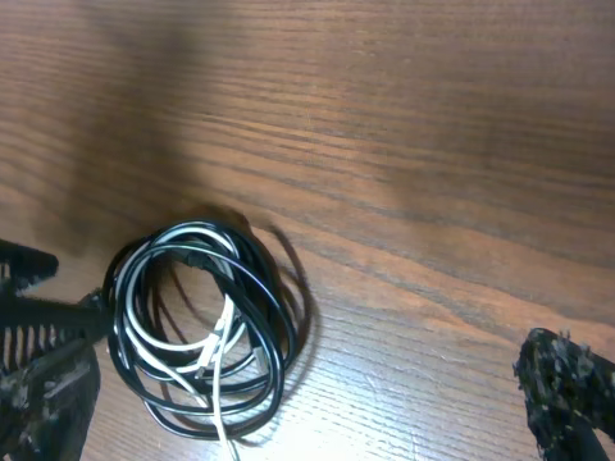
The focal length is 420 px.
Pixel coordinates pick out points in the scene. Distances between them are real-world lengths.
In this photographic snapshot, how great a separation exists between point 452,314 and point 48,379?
180 mm

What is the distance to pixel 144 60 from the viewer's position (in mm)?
287

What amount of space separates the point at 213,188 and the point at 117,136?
89 millimetres

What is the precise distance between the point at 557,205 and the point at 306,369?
15.2 centimetres

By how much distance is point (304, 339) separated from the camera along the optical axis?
23.0 centimetres

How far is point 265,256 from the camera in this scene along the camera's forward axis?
24.2 centimetres

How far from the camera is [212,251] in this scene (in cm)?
23.0

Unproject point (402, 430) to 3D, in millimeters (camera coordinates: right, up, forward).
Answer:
(48, -101, 209)

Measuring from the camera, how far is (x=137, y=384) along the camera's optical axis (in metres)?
0.244

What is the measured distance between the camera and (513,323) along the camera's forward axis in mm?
200

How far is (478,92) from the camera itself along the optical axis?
21.7 centimetres

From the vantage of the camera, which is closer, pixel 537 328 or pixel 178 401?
pixel 537 328

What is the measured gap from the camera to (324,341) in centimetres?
22.6

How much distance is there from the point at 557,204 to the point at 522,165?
25mm

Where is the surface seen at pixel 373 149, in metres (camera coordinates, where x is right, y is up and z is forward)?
(0.036, 0.045, 0.230)

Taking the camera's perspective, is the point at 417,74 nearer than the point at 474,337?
No

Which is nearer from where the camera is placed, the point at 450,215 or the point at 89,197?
the point at 450,215
